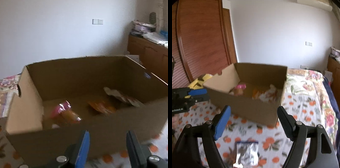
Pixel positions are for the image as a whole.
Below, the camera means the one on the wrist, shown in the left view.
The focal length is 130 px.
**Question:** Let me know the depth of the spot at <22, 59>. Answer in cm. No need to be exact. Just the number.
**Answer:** 182

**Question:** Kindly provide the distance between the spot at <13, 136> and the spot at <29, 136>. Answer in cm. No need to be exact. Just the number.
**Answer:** 2

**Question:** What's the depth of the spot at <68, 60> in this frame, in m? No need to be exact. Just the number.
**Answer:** 0.36

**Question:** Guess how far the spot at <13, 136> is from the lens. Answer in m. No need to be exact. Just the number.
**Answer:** 0.14

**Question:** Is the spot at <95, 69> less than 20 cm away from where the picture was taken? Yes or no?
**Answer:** No

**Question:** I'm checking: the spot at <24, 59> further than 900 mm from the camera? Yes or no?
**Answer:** Yes

